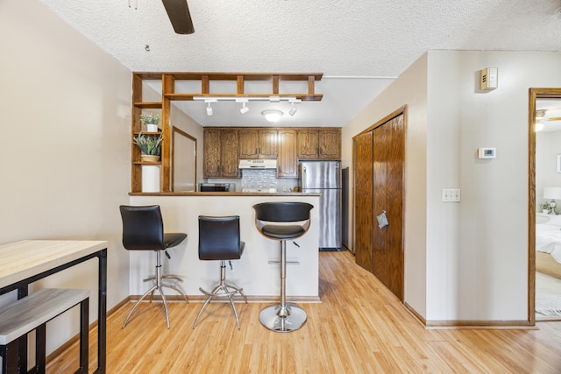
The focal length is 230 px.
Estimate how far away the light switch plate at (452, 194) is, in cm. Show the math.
Edge pixels: (441, 195), (460, 195)
True size: about 16.6 cm
Size in the image = 460 - 441 = 19 px
Depth = focal length * true size / size in the image = 230 * 16.6 / 19 = 200.9 cm
